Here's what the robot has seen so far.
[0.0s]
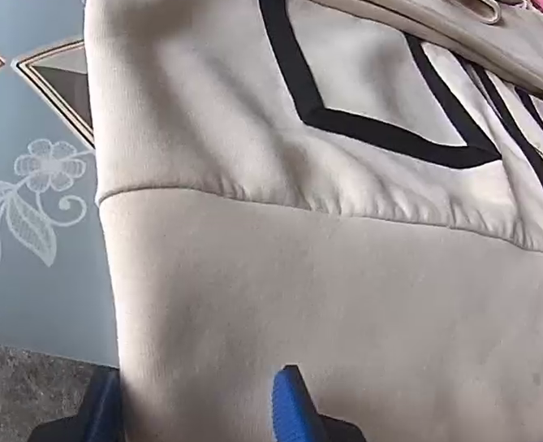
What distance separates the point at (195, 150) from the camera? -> around 5.8 inches
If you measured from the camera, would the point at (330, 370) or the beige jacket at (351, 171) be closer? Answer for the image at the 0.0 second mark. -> the point at (330, 370)
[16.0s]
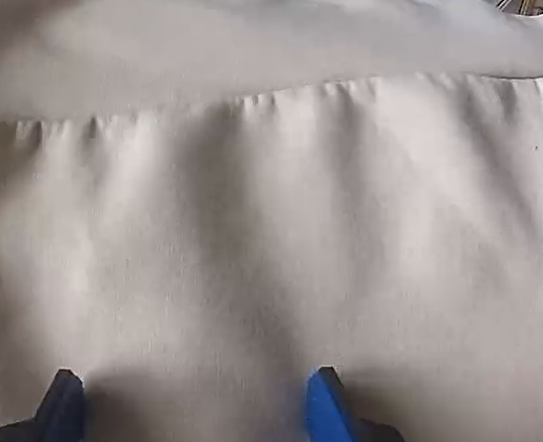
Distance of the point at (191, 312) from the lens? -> around 4.8 inches
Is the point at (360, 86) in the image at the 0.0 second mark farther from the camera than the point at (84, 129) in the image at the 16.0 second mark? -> yep
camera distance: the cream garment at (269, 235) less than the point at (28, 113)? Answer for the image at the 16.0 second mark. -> yep
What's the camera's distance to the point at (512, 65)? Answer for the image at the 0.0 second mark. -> around 13.7 inches
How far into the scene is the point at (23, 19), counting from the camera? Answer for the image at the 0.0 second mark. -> around 7.3 inches
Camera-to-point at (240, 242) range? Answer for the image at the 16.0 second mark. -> around 5.4 inches
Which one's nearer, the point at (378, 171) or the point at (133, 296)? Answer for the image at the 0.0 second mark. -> the point at (133, 296)
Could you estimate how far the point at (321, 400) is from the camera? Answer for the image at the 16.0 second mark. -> around 4.2 inches
